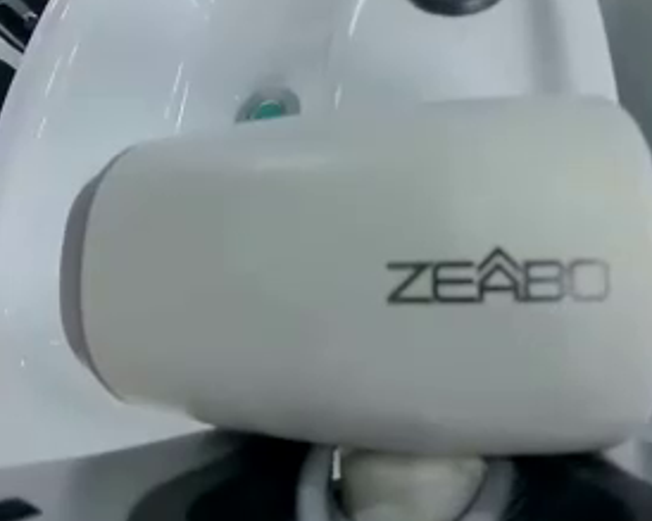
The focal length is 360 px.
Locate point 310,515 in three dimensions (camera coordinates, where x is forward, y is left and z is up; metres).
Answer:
(0.075, 0.006, -0.058)

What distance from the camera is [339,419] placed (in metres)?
0.085

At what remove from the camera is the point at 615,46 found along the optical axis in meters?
0.542

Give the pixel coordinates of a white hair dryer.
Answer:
[370, 279]

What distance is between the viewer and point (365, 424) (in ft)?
0.273

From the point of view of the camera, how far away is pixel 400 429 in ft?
0.258

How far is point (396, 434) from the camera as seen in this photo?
80 mm

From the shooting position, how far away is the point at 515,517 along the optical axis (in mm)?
70

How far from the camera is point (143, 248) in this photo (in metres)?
0.082

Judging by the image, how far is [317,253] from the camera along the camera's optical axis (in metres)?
0.070

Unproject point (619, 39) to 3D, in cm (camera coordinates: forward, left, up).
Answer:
(53.8, -62.8, 50.0)
